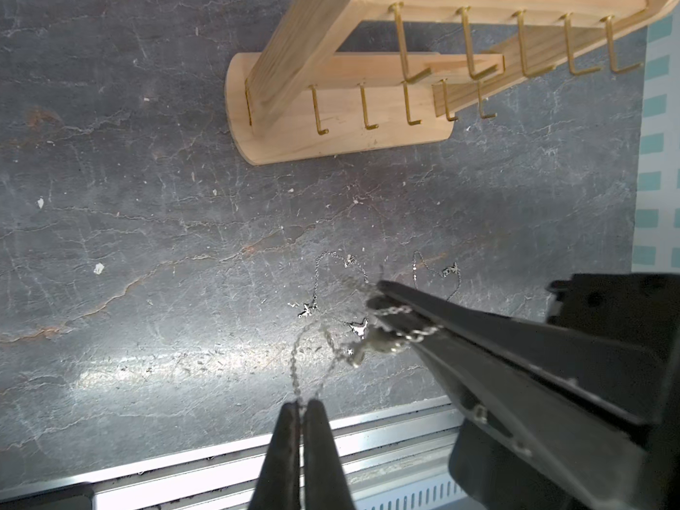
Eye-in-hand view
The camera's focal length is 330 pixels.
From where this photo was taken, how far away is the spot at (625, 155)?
22.5 in from the camera.
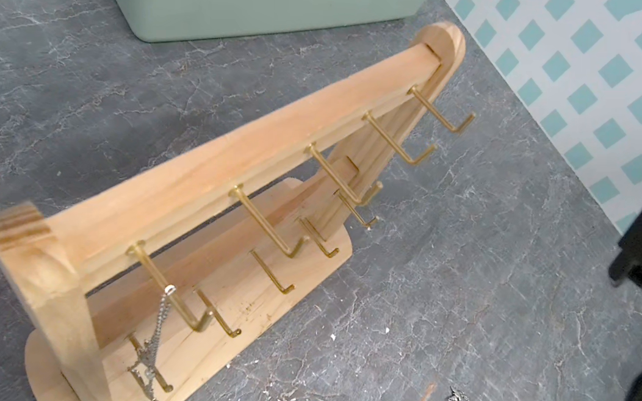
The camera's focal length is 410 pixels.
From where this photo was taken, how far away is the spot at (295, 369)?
11.5 in from the camera.
